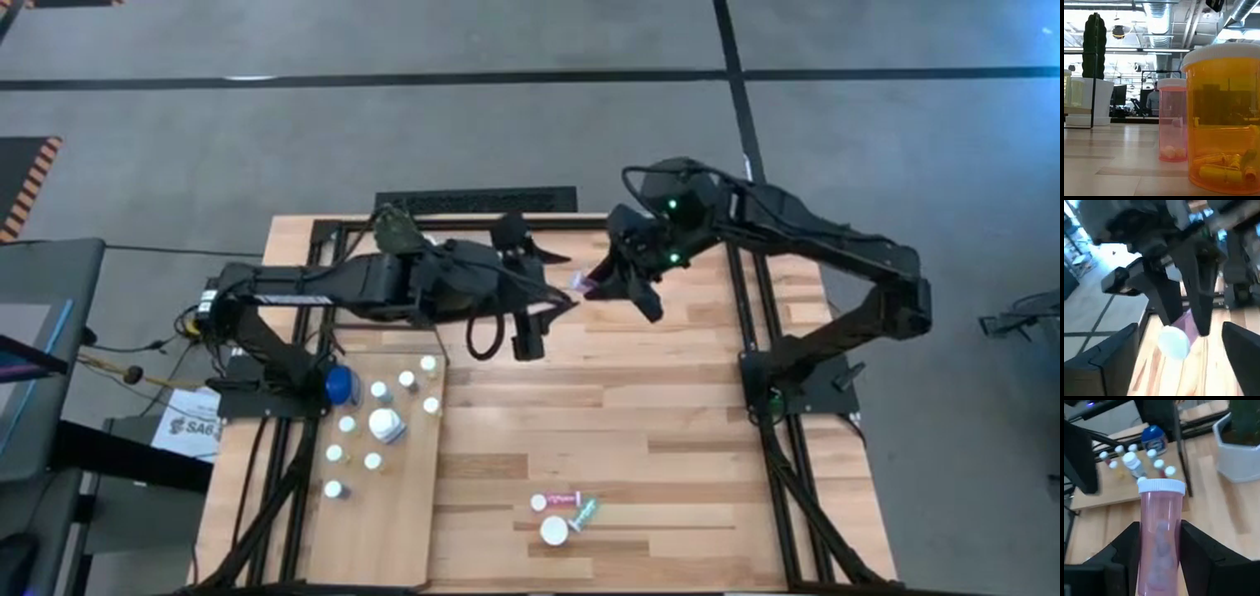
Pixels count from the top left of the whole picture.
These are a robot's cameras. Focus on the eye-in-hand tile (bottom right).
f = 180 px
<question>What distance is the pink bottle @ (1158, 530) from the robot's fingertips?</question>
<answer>approx 14 millimeters</answer>
